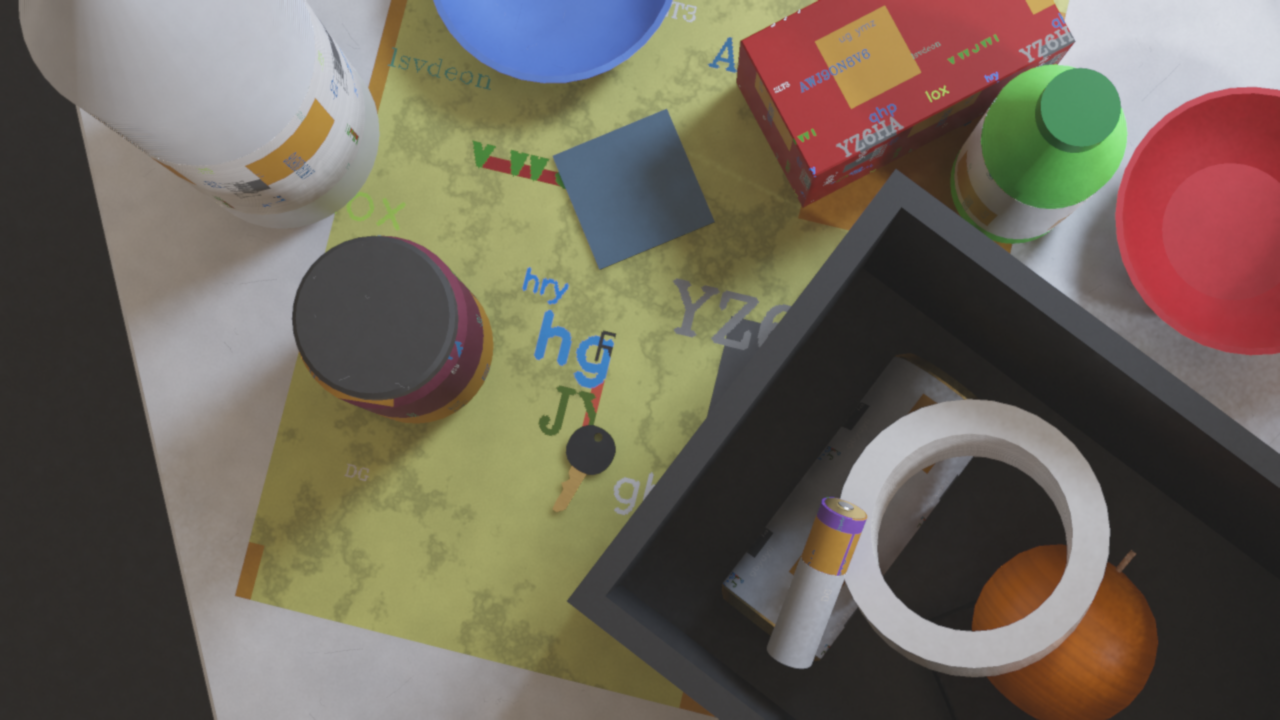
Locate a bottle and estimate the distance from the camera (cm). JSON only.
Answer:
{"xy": [1039, 152], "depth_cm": 76.3}

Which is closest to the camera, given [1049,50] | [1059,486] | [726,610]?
[1059,486]

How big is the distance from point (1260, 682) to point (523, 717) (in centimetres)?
32.7

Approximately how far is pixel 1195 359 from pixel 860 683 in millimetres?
210

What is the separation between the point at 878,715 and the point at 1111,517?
0.137 m

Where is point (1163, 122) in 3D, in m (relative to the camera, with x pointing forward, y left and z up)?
(0.863, -0.229, 0.104)

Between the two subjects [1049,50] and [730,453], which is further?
[730,453]

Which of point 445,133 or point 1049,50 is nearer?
point 1049,50

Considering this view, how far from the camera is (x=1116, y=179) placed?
2.948 feet

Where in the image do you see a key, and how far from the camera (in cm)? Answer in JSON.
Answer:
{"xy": [585, 460], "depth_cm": 89.0}

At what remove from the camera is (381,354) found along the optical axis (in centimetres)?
76.9

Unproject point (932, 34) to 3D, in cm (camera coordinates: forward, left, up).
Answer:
(82.7, -12.3, 13.6)

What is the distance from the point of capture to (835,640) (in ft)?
2.888

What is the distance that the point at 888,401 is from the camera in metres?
0.843

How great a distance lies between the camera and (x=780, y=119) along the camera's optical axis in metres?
0.830

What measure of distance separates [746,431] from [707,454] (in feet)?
0.554

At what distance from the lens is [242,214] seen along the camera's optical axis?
34.54 inches

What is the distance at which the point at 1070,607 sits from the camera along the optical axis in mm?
739

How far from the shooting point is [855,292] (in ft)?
2.932
